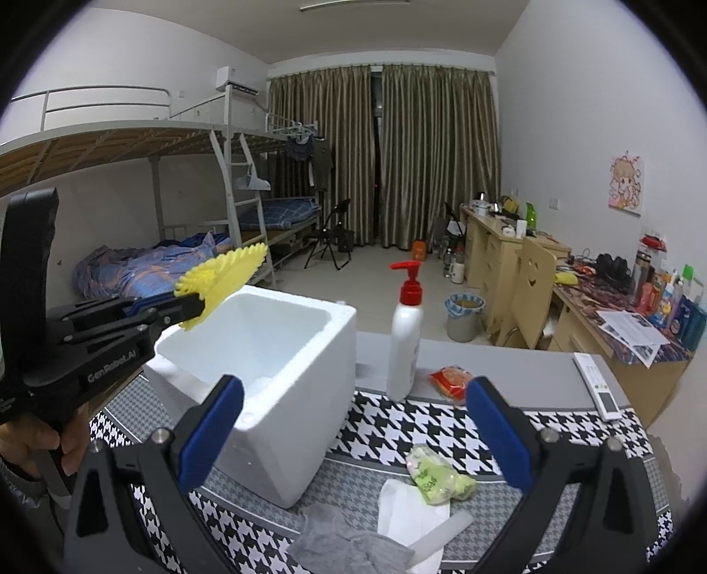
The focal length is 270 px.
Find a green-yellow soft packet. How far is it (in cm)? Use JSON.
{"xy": [438, 477], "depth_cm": 22.8}
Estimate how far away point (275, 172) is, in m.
3.698
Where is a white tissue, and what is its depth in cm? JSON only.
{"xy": [411, 517], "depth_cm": 20.5}
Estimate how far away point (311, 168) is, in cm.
313.8
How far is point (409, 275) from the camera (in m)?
0.321
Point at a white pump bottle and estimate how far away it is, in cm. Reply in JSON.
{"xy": [407, 340], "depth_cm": 32.6}
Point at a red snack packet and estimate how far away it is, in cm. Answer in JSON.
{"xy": [455, 380], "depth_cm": 37.5}
